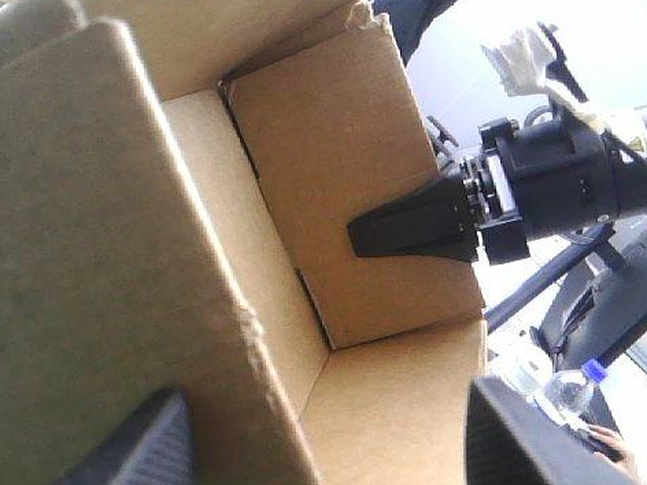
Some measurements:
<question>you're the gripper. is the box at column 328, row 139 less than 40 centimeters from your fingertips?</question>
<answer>Yes.</answer>
